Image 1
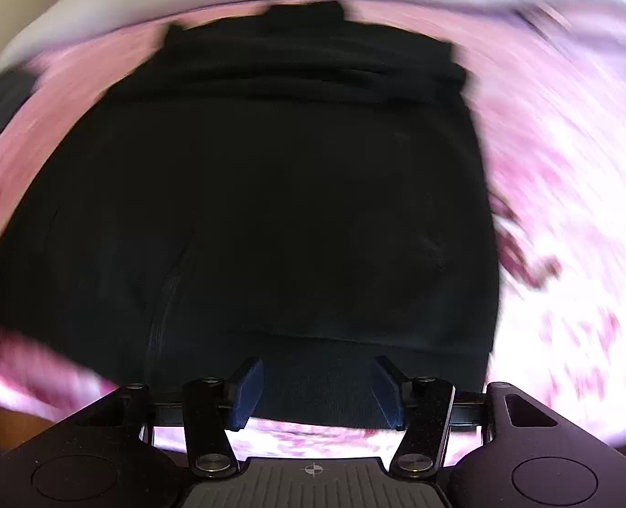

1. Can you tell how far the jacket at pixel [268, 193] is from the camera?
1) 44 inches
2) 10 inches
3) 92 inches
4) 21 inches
2
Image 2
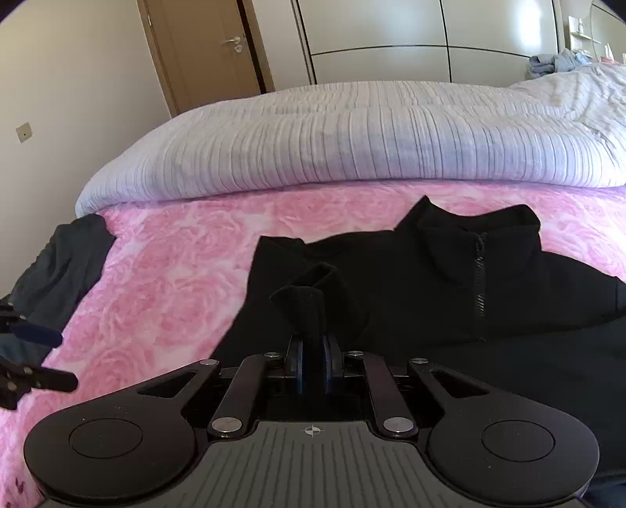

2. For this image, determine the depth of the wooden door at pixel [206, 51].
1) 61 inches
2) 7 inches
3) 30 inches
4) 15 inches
1
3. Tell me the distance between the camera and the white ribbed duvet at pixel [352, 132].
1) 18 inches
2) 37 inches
1
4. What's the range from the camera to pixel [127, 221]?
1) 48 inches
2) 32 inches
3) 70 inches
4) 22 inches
4
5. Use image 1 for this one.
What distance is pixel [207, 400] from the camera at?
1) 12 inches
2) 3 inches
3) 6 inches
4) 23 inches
2
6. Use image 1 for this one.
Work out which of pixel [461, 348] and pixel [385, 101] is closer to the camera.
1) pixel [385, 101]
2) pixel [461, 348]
2
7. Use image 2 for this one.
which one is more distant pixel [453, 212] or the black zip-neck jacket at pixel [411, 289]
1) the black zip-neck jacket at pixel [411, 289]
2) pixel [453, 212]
2
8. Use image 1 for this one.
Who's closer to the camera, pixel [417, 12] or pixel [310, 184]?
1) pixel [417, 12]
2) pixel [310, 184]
2
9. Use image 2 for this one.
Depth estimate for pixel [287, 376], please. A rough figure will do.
4 inches
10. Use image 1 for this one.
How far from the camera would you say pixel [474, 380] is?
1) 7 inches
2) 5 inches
1
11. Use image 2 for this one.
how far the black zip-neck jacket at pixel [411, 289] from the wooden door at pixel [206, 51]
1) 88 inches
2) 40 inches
1
